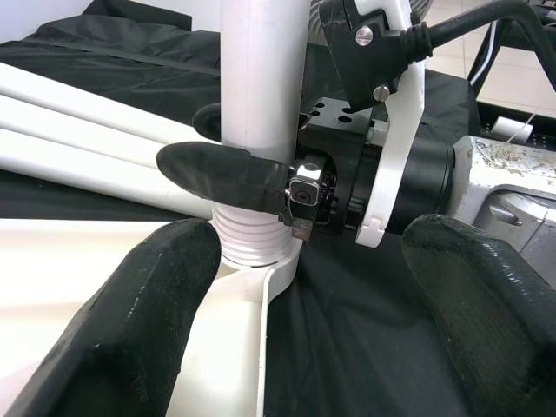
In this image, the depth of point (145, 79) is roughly 43.8 centimeters.
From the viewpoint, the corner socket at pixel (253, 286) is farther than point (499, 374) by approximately 13.3 centimeters.
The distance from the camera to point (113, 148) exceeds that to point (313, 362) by 6.4 centimeters.
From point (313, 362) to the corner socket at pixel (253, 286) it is 5.4 centimeters.
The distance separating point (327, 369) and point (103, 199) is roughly 19.1 centimeters.
